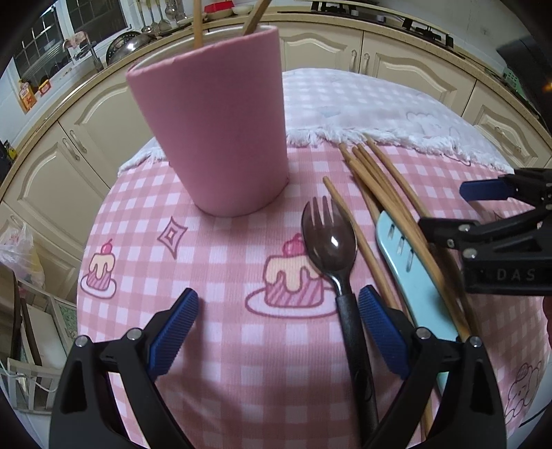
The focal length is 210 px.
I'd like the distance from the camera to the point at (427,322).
~9.1 cm
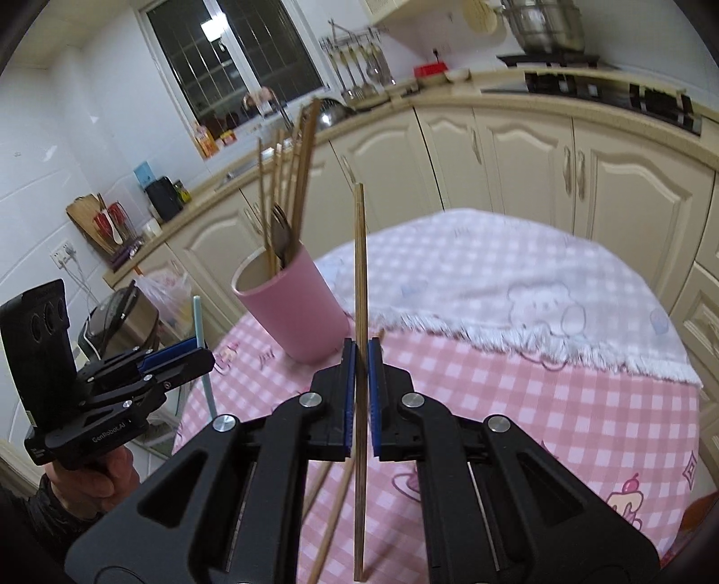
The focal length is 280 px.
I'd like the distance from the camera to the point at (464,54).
~114.5 cm
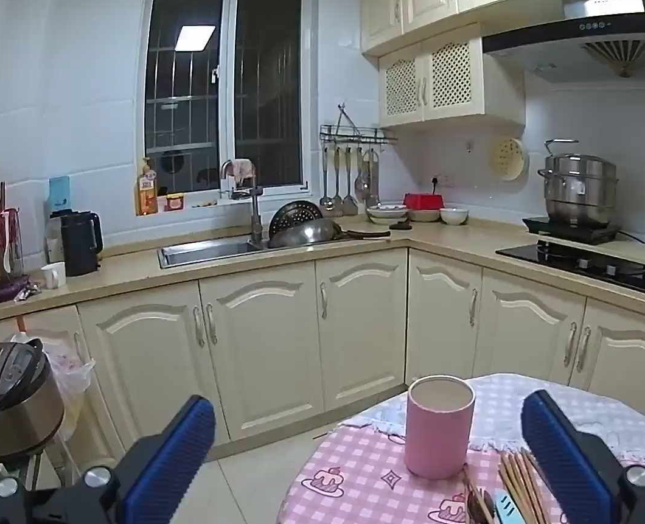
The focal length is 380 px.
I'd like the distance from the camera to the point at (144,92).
~152.5 cm
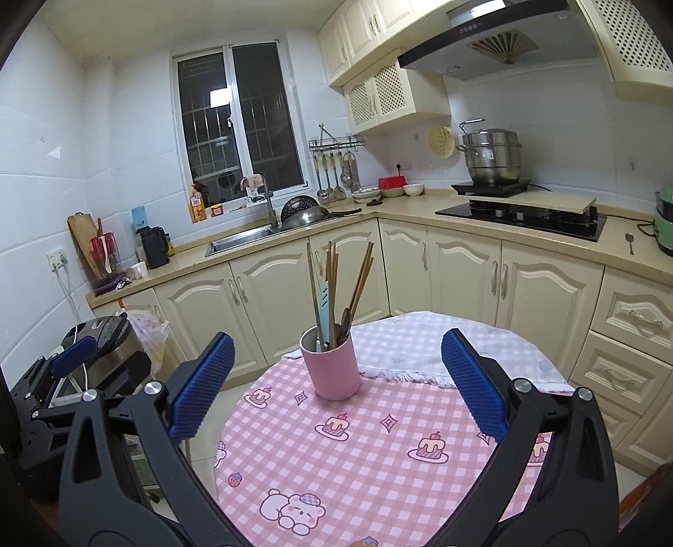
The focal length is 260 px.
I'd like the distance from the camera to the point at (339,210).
~172.7 cm
